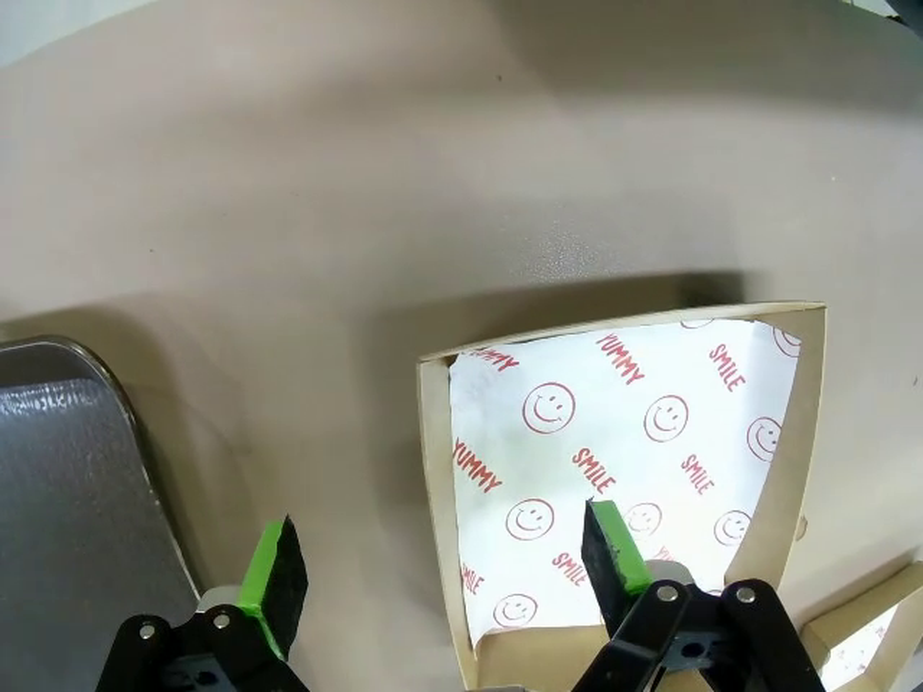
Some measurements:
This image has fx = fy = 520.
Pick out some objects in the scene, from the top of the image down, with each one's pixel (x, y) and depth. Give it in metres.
- white printed paper liner: [679, 426], 0.178 m
- dark metal tray: [88, 545], 0.166 m
- cardboard food box: [535, 659], 0.187 m

